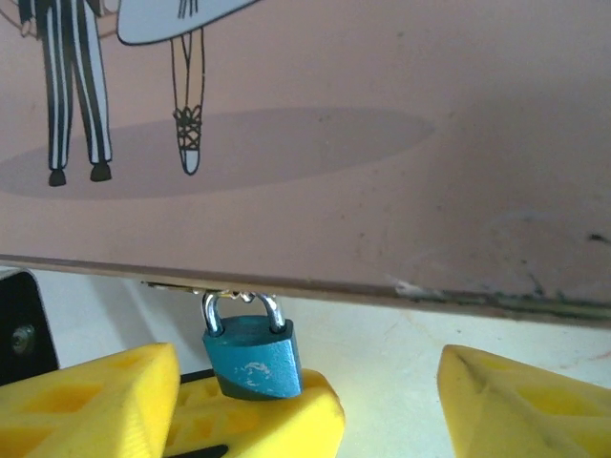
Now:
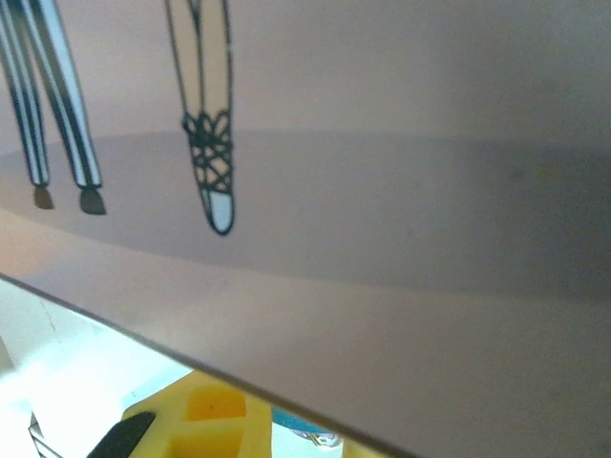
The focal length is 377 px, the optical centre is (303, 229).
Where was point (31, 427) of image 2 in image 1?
out of view
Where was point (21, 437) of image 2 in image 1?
out of view
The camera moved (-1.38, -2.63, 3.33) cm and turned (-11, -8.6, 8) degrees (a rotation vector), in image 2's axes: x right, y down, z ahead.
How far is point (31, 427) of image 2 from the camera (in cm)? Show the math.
Same point in image 1: out of view, so can't triangulate
Depth by eye ≈ 54.2 cm
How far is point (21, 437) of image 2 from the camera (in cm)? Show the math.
Same point in image 1: out of view, so can't triangulate
Depth by eye ≈ 53.2 cm
